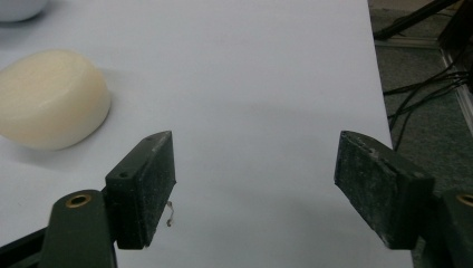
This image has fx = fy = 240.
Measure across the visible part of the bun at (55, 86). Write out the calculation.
Physical span ≈ 6.4 cm
Edges: (55, 50), (55, 150)
Apparent span = 150 - 50 = 100 px
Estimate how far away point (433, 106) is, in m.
1.118
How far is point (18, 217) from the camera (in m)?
0.131
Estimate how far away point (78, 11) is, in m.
0.260
